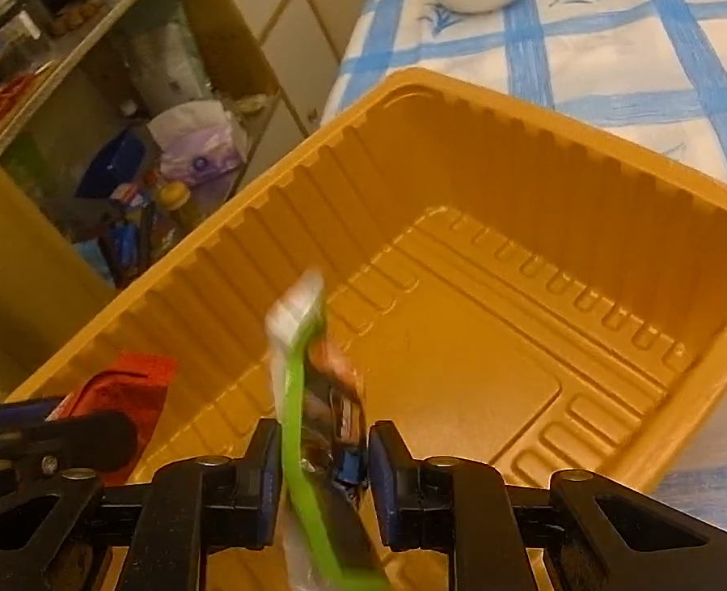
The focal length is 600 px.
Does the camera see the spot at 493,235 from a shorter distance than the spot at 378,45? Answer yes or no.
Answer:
yes
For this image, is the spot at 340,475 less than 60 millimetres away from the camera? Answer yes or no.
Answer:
no
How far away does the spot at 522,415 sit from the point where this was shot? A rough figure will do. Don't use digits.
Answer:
two hundred thirty-three millimetres
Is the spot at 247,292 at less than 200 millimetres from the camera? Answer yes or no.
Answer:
no
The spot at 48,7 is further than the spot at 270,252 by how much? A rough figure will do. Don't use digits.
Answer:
five hundred fifty millimetres
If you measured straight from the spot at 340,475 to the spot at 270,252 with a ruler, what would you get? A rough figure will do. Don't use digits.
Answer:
one hundred seventy-six millimetres
